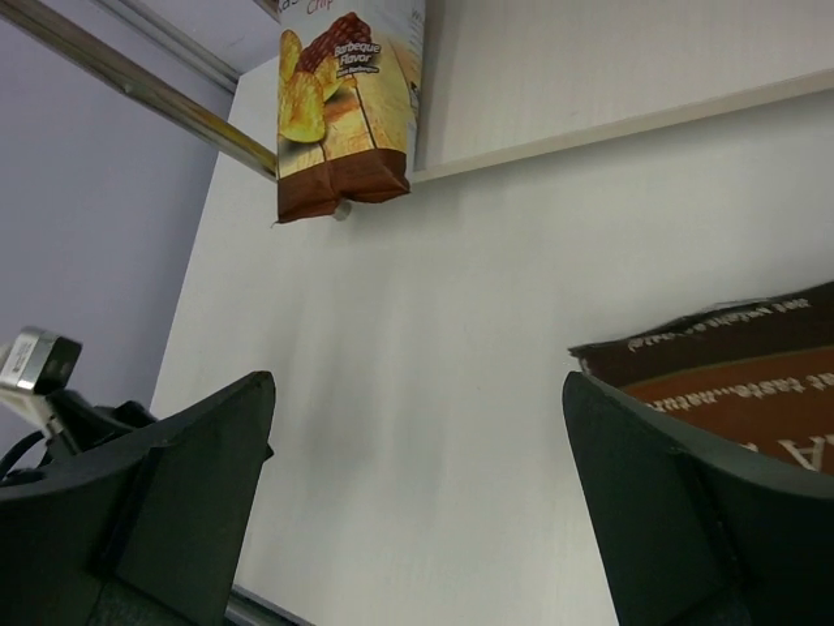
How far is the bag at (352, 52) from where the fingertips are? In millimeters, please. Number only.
330
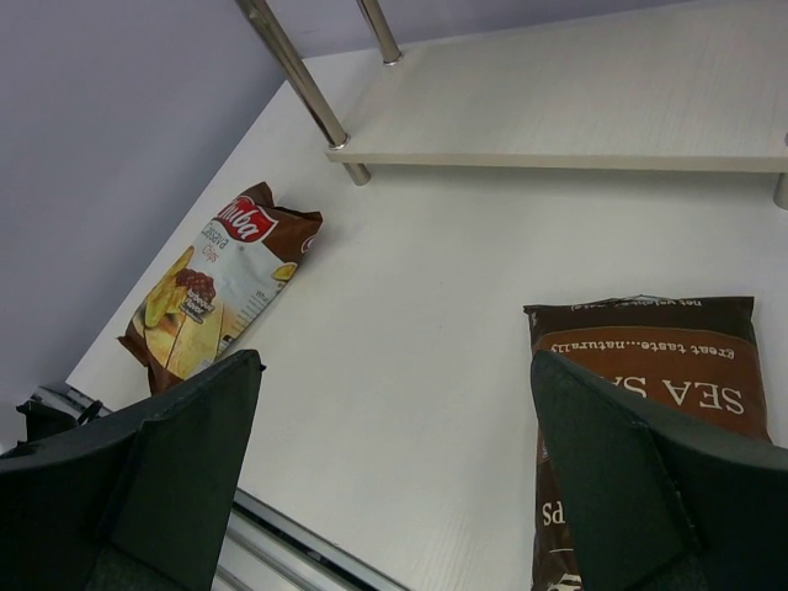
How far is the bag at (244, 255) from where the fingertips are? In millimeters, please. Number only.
437
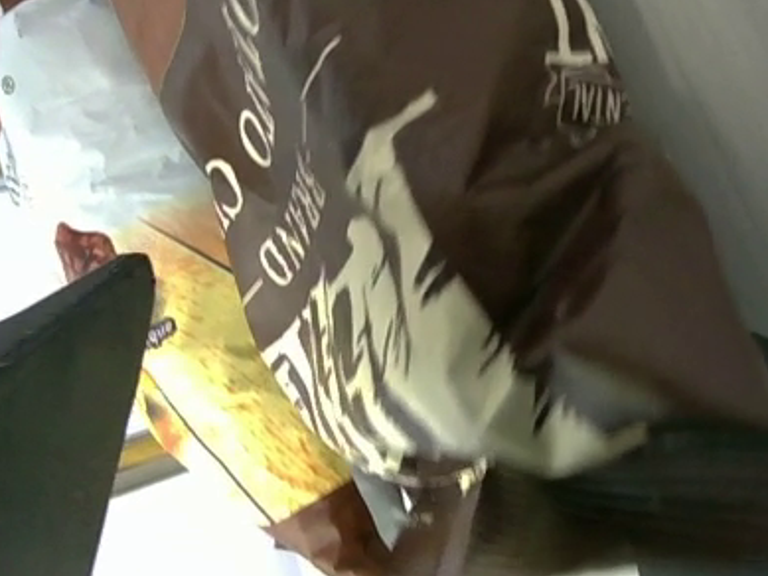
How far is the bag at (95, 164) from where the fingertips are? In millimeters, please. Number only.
119
